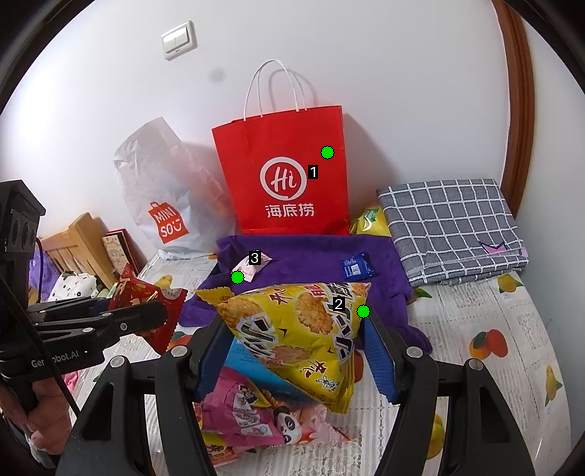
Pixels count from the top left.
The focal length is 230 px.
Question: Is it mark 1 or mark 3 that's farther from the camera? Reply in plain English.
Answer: Given mark 1 and mark 3, the farther one from the lens is mark 3.

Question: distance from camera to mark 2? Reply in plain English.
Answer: The camera is separated from mark 2 by 101 millimetres.

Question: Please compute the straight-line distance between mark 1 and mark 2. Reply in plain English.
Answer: The Euclidean distance from mark 1 to mark 2 measures 310 millimetres.

